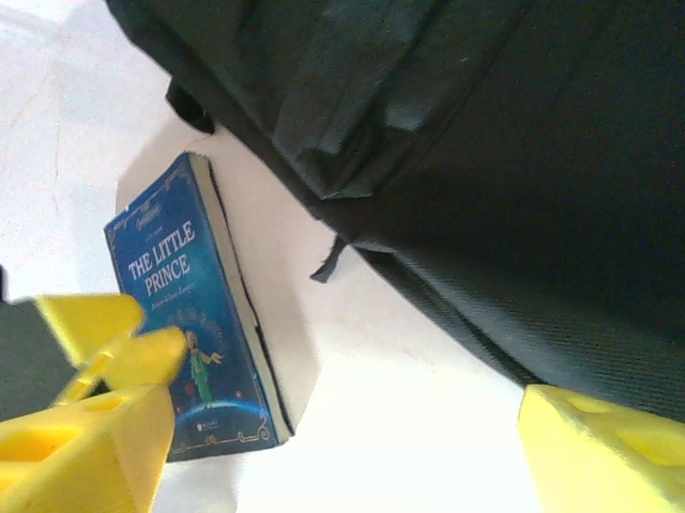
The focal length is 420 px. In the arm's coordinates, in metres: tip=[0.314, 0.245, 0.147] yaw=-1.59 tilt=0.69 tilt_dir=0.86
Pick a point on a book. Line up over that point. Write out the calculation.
Book: at (169, 243)
Going straight down, the gripper lands at: (462, 334)
Gap right in the picture ≈ -0.233 m
Gap up in the picture ≈ 0.033 m
Picture right, in the arm's axes = (cos(yaw), sin(yaw)) = (cos(-1.59), sin(-1.59)) = (-0.019, -1.000)
Picture up, in the arm's axes = (-sin(yaw), cos(yaw)) = (1.000, -0.019)
Move = gap right × picture right + gap up × picture up = -0.233 × (-0.019, -1.000) + 0.033 × (1.000, -0.019) = (0.037, 0.232) m
Goal = tip + move = (0.314, 0.245) + (0.037, 0.232) = (0.351, 0.477) m
Distance to move = √(0.037² + 0.232²) = 0.235 m
Lined up before the move (within 0.02 m)? 0.235 ≥ 0.02, so no
